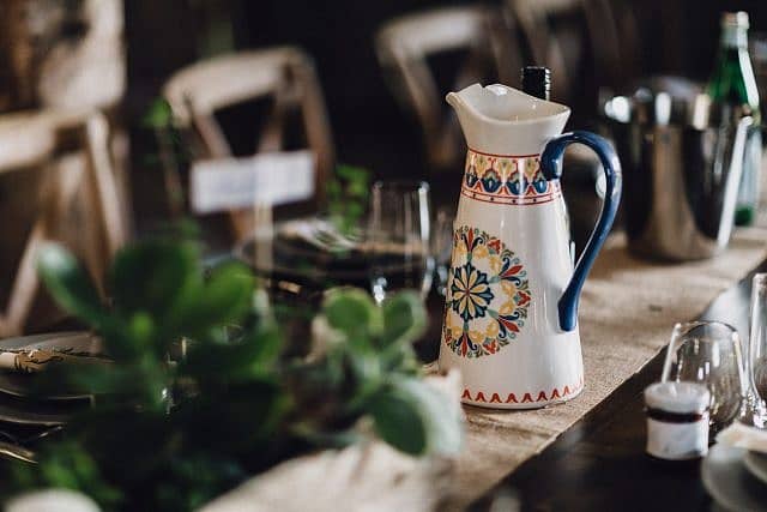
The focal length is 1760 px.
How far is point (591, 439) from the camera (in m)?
1.61
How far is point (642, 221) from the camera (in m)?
2.11
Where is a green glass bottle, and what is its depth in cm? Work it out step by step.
Location: (743, 97)
Edge pixels: (729, 13), (753, 220)
Apparent span = √((753 - 729)² + (220 - 13)²) = 208 px
Actual span ≈ 29.0 cm
Distance from the camera = focal length × actual span / apparent span = 1760 × 29.0 / 208 = 245.4 cm
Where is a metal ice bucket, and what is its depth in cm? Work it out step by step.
Location: (677, 170)
Edge pixels: (669, 89), (688, 259)
Apparent span = √((688 - 669)² + (259 - 89)²) = 171 px
Actual span ≈ 20.1 cm
Distance from the camera = focal length × actual span / apparent span = 1760 × 20.1 / 171 = 206.9 cm
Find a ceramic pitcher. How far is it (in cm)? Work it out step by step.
Location: (517, 252)
Edge pixels: (514, 408), (519, 91)
Apparent span = √((519 - 514)² + (408 - 91)²) = 317 px
Actual span ≈ 29.5 cm
Distance from the camera = focal length × actual span / apparent span = 1760 × 29.5 / 317 = 163.8 cm
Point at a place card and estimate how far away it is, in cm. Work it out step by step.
Location: (252, 181)
Edge pixels: (191, 190), (313, 172)
Apparent span = √((313 - 191)² + (190 - 172)²) = 123 px
Actual span ≈ 15.9 cm
Distance from the camera = focal length × actual span / apparent span = 1760 × 15.9 / 123 = 227.5 cm
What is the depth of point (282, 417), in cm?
137.3
